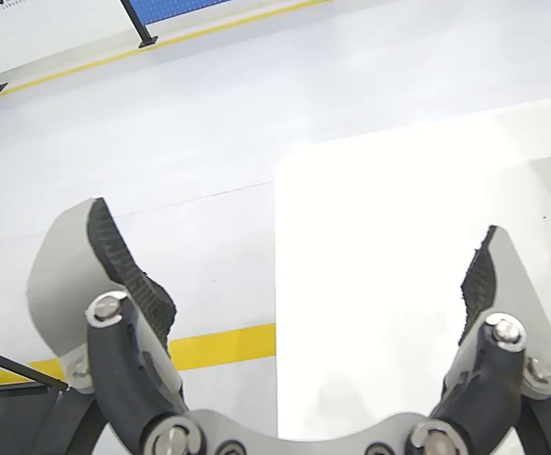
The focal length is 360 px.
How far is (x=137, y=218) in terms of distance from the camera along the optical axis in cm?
155.8

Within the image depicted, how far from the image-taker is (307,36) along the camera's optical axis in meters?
2.202

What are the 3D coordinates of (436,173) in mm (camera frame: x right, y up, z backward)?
(199, 66, -424)

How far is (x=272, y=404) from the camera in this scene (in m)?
1.005

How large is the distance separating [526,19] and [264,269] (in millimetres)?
1974

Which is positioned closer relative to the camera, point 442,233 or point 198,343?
point 442,233

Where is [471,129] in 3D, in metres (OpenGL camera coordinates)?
(0.262, 0.130, -0.449)

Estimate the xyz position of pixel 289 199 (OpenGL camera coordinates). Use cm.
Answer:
(1.9, 3.6, -45.9)

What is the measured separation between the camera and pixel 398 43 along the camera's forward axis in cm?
189.4

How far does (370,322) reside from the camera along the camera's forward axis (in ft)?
1.105

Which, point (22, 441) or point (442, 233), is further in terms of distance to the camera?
point (22, 441)

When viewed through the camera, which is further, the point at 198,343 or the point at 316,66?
the point at 316,66

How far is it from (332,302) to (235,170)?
1292 millimetres

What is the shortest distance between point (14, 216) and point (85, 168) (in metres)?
0.404

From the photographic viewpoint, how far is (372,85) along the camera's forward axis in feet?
5.632

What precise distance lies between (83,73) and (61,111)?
49.5 centimetres

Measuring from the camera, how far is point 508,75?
151.7cm

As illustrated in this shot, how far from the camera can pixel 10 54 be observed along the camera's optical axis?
2.807 meters

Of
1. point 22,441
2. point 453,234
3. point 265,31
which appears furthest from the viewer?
point 265,31

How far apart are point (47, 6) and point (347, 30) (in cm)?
218.2

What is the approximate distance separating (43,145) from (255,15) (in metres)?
1.706

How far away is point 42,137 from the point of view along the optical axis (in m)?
2.232

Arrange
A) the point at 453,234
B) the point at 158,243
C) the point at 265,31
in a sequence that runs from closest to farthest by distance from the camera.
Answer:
the point at 453,234
the point at 158,243
the point at 265,31
